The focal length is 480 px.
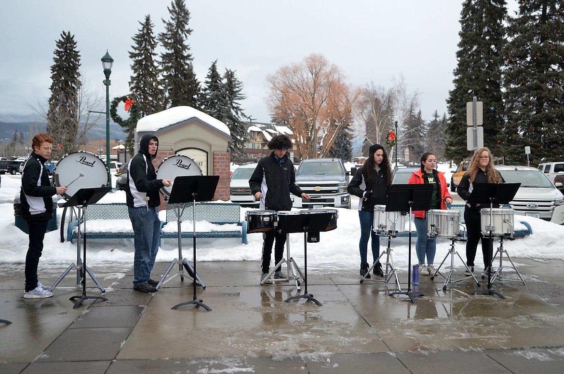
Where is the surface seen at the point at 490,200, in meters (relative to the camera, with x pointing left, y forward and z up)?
(-2.94, 6.77, -0.20)

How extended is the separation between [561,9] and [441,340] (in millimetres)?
32626

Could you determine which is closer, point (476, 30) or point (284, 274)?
point (284, 274)

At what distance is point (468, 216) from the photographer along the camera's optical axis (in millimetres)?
7672

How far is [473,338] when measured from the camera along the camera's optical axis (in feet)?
16.0

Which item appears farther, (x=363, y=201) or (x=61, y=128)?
(x=61, y=128)

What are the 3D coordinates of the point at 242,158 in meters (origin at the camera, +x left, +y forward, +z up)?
(5.29, 64.75, 3.90)

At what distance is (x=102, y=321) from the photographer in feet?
17.6

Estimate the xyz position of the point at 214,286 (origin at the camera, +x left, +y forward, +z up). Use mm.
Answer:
(998, 7082, -1464)

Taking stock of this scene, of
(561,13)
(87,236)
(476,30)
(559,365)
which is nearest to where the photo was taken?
(559,365)

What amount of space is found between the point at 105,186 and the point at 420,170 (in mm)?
4969

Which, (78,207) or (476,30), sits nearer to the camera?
(78,207)

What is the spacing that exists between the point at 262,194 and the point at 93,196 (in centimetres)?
239

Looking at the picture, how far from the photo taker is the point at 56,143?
1236 inches

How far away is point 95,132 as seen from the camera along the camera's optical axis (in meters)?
37.4

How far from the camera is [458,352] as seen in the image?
4473 mm

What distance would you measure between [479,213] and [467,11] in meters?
37.3

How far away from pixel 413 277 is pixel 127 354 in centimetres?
439

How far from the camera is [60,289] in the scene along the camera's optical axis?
265 inches

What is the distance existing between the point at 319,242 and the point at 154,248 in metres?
3.88

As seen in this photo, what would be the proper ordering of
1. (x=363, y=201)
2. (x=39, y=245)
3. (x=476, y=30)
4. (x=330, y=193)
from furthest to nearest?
(x=476, y=30), (x=330, y=193), (x=363, y=201), (x=39, y=245)

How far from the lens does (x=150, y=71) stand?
49.6 meters

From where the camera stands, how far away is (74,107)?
104ft
